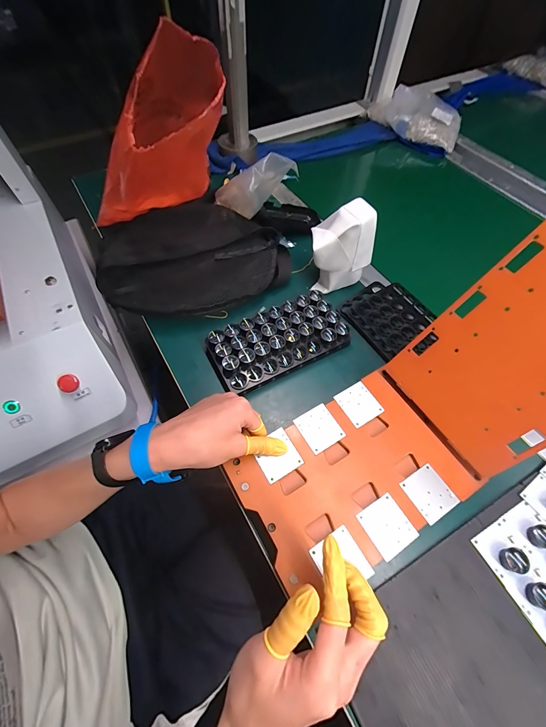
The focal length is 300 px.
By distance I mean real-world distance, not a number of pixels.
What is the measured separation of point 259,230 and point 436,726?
0.611 meters

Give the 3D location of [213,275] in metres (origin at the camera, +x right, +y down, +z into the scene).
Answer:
(-0.095, -0.139, 0.481)

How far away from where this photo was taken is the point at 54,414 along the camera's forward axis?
49.7 centimetres

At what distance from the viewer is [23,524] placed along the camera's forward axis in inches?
12.86

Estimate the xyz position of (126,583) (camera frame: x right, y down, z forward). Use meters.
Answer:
(-0.200, 0.301, 0.414)

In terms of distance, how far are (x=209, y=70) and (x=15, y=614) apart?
2.602 feet

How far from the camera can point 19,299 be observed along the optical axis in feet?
1.665

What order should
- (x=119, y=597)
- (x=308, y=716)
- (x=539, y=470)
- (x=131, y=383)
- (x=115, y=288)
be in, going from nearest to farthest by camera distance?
(x=308, y=716) < (x=539, y=470) < (x=119, y=597) < (x=115, y=288) < (x=131, y=383)

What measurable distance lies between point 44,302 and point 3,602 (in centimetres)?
41.3

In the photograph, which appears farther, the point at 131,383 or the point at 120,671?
the point at 131,383

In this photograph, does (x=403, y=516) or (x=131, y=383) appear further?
(x=131, y=383)

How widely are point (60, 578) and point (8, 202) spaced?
0.717m

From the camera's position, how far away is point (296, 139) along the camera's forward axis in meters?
0.769

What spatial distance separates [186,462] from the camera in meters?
0.292

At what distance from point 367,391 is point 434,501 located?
0.137 metres

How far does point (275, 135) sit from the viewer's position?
75.0 cm

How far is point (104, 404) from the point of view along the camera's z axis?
520mm

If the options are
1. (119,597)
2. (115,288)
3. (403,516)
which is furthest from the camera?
(115,288)

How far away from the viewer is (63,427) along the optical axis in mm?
504

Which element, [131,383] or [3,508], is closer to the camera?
[3,508]

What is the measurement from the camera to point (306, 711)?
0.189 meters

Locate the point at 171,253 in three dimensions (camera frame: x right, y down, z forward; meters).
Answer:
(-0.165, -0.179, 0.493)

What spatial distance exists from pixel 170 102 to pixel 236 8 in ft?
0.661
